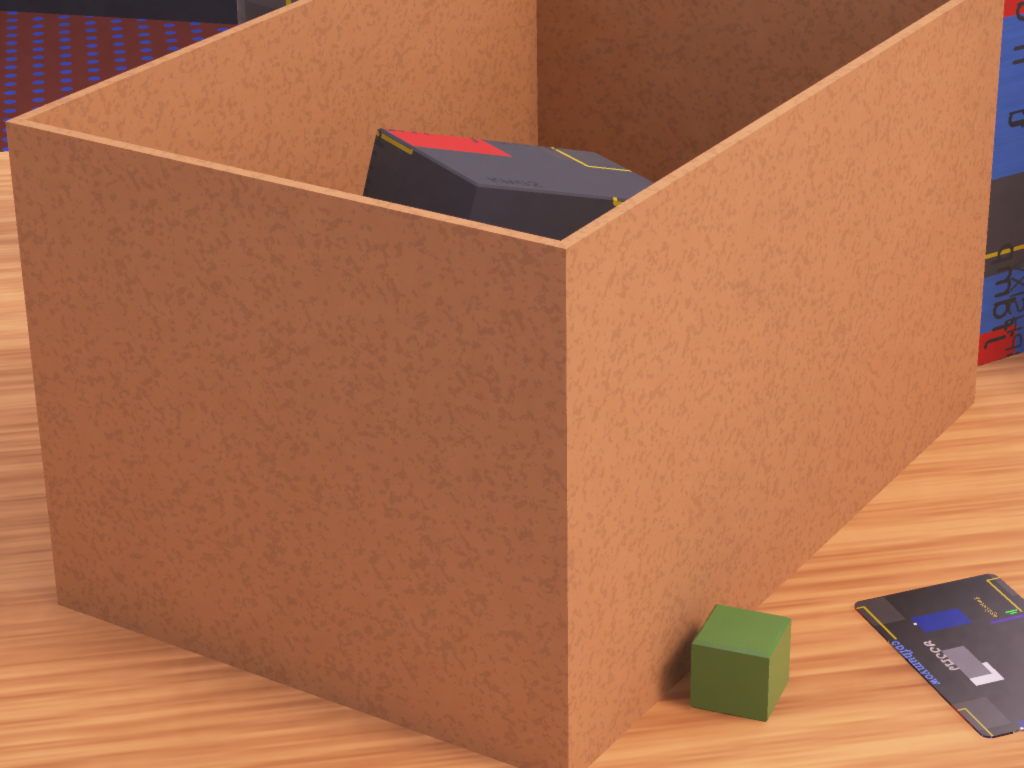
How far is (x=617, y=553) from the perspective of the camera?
2.332ft

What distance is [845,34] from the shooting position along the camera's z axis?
0.911 meters

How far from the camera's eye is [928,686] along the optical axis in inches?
30.04

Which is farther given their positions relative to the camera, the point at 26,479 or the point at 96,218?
the point at 26,479

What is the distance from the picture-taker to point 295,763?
73.0cm

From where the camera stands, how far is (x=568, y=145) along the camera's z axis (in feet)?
3.278

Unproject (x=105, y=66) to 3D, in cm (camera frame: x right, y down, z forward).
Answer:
(-66.6, -52.0, 400.2)

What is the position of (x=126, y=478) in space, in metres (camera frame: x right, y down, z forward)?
(-0.122, 0.030, 0.774)

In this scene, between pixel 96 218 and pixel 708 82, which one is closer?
pixel 96 218

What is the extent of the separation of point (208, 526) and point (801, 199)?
211 millimetres

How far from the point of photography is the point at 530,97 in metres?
0.994

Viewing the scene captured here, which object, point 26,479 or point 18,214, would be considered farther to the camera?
point 26,479

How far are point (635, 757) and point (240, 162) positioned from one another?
0.832 ft

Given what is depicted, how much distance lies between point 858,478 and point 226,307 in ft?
0.833

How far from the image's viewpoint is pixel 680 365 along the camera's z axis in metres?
0.718

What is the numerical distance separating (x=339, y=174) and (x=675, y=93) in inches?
5.90

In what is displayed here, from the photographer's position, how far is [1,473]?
0.903 metres
